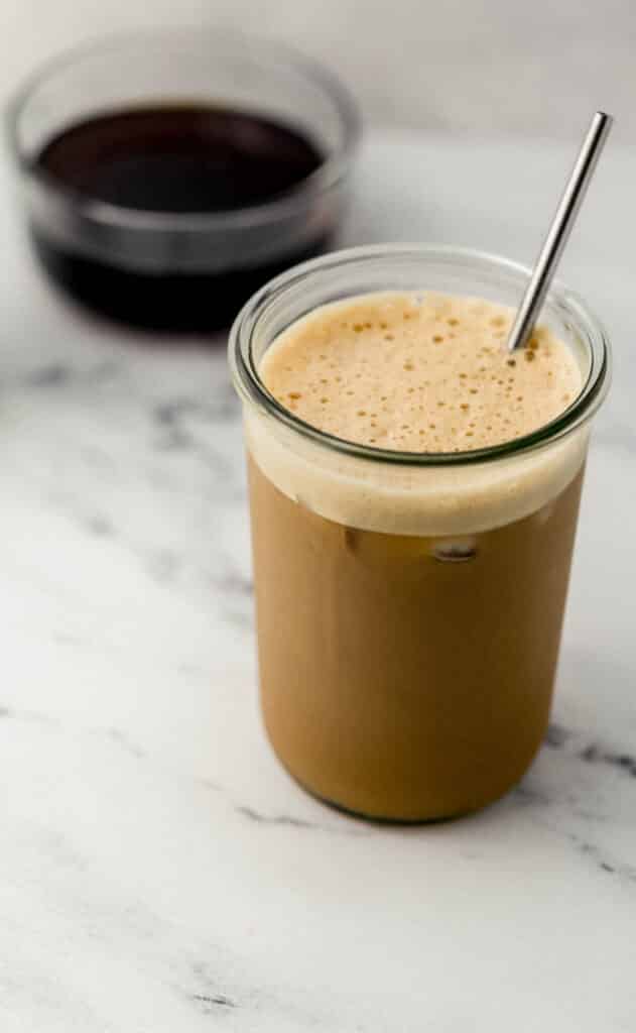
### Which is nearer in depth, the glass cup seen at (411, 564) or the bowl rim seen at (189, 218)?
The glass cup is nearer the lens.

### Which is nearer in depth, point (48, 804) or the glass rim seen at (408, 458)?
The glass rim seen at (408, 458) is nearer the lens.

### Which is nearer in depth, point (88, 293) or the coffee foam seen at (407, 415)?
The coffee foam seen at (407, 415) is nearer the lens.

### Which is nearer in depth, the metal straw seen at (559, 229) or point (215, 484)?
The metal straw seen at (559, 229) is nearer the lens.

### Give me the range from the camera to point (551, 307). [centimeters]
Point (551, 307) sits about 58.1 cm away.

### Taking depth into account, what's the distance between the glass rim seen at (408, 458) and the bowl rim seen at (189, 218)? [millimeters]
They're about 245 mm apart.

